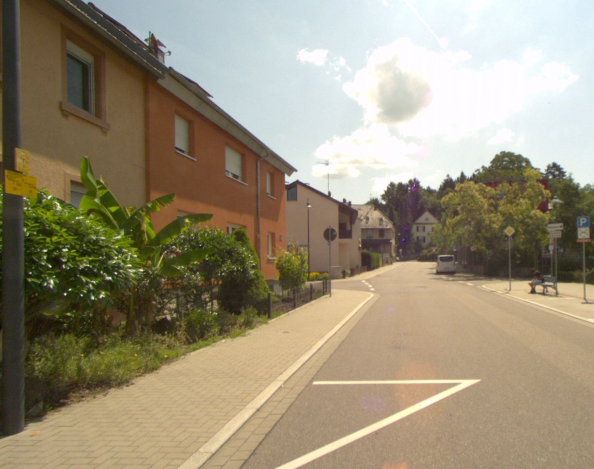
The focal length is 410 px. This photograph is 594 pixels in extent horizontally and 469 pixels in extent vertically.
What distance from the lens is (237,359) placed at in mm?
7359

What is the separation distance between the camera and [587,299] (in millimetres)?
14393

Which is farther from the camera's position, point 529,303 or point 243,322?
point 529,303

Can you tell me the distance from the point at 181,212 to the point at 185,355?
255 inches

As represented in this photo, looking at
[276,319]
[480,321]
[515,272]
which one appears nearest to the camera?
[480,321]

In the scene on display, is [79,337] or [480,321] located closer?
[79,337]

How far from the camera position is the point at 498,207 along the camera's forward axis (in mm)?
37314

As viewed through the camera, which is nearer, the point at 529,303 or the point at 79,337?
the point at 79,337

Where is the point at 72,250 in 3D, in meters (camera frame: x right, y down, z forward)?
(-2.33, 0.20, 5.30)

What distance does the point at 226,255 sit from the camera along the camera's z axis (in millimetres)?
9966

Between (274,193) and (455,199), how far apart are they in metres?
22.4

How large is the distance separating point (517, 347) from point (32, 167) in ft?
32.0

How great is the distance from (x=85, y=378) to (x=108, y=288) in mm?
1286

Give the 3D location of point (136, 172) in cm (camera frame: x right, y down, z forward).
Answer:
(-384, -151, 1210)

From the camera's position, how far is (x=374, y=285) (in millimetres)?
28292

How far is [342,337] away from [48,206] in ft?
20.7

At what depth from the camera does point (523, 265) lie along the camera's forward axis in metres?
34.6

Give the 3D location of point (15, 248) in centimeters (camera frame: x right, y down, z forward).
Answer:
(-252, 16, 468)

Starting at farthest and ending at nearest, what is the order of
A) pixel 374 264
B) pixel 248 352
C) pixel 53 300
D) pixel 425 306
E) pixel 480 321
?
pixel 374 264 → pixel 425 306 → pixel 480 321 → pixel 248 352 → pixel 53 300

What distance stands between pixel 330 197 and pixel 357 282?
11847mm

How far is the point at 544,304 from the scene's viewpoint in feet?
44.8

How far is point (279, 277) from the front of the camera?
21.6 metres

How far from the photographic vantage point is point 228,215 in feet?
54.5
